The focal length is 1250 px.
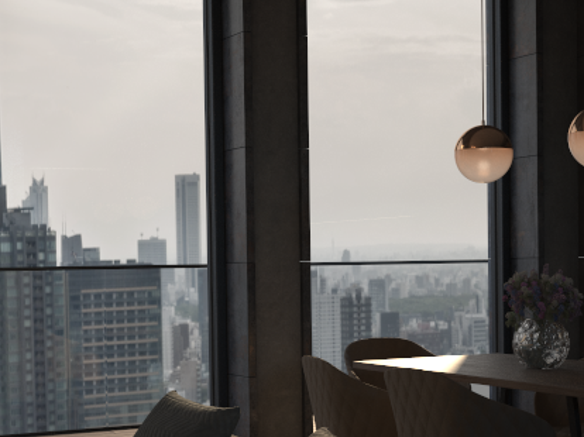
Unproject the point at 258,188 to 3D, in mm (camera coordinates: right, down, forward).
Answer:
(-177, -156, 6574)

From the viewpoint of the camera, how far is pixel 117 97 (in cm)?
650

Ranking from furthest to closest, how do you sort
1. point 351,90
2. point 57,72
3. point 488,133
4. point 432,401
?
point 351,90 > point 57,72 > point 488,133 > point 432,401

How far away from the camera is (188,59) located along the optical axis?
22.0 ft

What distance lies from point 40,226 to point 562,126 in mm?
3206

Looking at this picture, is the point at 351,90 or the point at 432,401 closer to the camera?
the point at 432,401

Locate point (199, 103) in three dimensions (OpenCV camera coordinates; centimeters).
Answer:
(-50, -61, 672)

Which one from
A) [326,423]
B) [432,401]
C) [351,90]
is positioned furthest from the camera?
[351,90]

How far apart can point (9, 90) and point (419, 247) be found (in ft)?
8.44

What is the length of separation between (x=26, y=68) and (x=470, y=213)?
9.24 feet

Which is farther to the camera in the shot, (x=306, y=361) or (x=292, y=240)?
(x=292, y=240)

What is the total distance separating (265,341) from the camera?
656cm

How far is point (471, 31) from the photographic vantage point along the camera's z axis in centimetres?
760

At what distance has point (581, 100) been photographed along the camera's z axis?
758 centimetres

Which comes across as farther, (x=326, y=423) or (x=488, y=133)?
(x=488, y=133)

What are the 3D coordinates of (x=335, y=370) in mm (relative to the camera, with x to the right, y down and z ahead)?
(159, 564, 4608)

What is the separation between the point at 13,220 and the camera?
20.4 feet

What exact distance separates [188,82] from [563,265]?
99.9 inches

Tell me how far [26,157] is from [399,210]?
2247 millimetres

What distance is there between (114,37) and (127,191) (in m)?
0.80

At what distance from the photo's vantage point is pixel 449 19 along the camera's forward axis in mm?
7521

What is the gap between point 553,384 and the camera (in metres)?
4.24

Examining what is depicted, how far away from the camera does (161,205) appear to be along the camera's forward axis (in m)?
6.59
